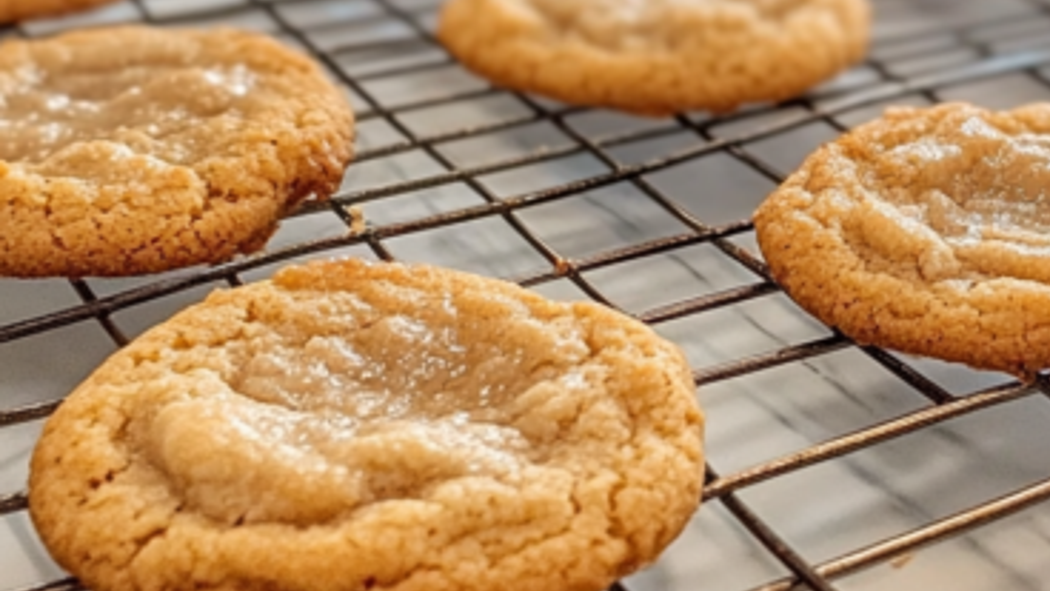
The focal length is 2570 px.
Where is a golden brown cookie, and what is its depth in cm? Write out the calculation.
Position in the image: (372, 461)
Endpoints: (29, 489), (697, 438)
Span in the image = √((697 − 29)² + (489 − 438)²) = 670 px
True span ≈ 8.4 cm
Distance from the camera = focal length × true span / span in the image = 2570 × 8.4 / 670 = 32.2 cm
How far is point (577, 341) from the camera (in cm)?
33.8
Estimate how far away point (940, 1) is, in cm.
43.2
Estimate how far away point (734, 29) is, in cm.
40.1
